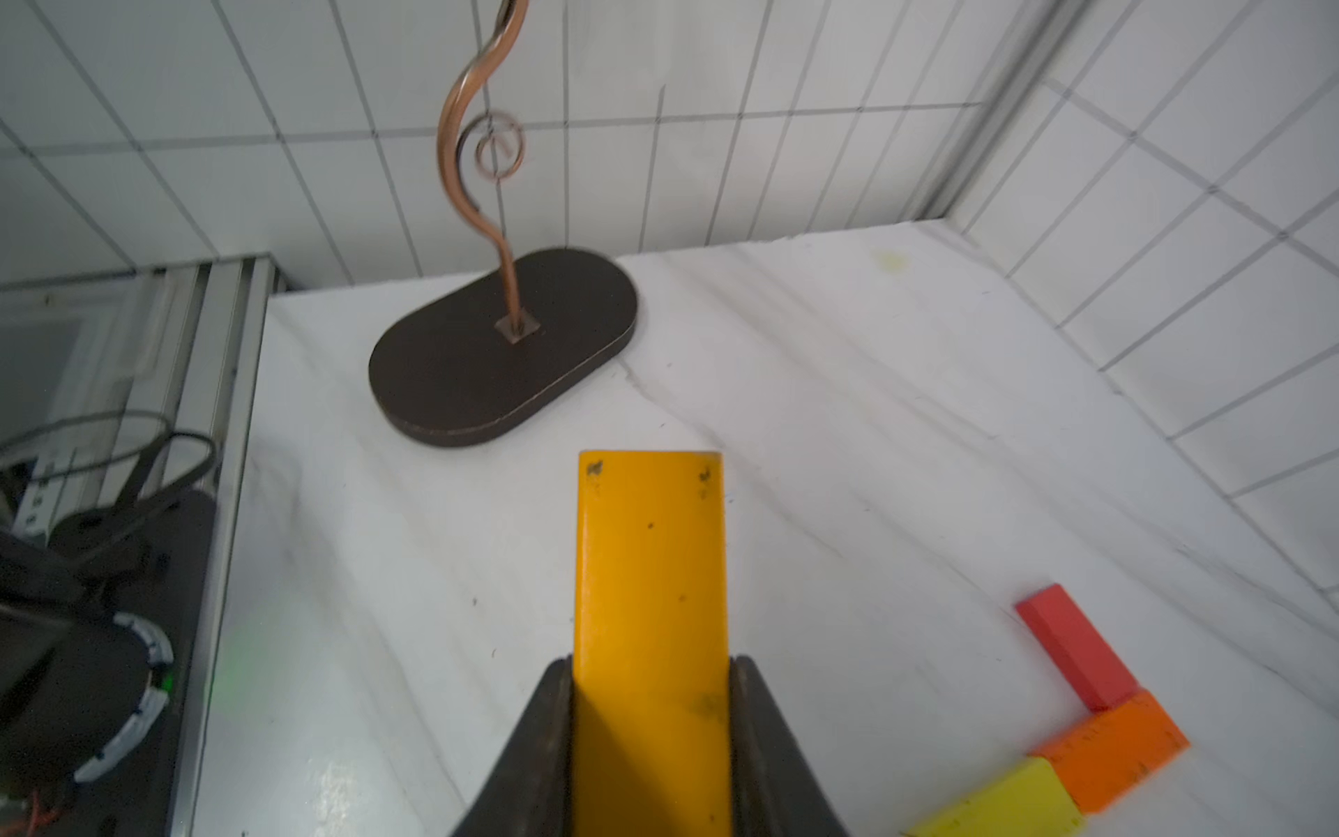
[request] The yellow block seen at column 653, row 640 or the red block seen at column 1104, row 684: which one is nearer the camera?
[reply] The yellow block.
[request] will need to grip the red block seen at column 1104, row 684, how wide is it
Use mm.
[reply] 31 millimetres.
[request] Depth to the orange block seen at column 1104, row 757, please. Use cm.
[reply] 24.9 centimetres.
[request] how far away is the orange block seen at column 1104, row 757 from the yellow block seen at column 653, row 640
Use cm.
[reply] 32.0 centimetres.
